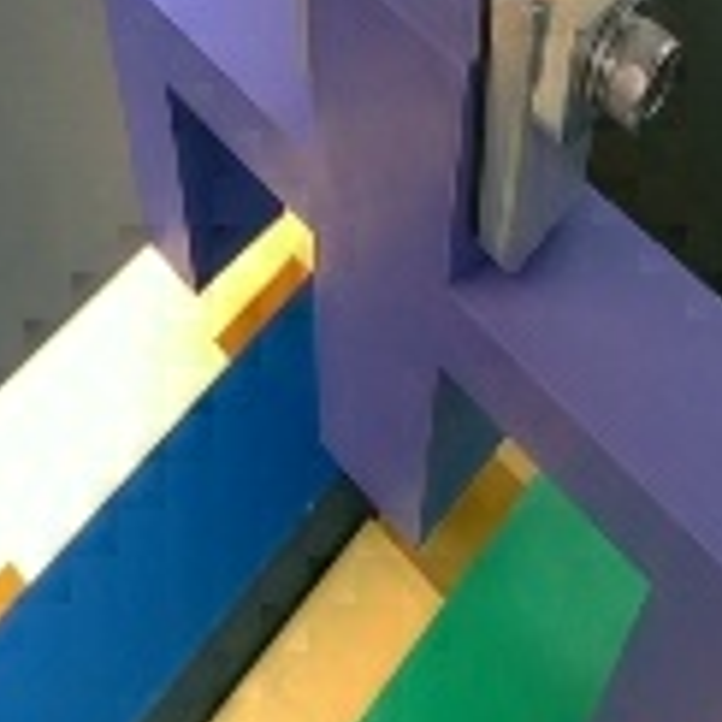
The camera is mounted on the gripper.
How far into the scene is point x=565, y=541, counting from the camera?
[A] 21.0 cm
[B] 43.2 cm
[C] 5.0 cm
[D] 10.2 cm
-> A
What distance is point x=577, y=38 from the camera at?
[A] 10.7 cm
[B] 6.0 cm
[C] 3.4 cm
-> A
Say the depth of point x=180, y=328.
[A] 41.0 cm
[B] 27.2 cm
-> B
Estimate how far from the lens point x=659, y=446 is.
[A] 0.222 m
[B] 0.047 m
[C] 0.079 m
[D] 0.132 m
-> D
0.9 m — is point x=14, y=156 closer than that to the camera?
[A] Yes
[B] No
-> A
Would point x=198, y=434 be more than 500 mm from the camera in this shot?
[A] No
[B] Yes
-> A
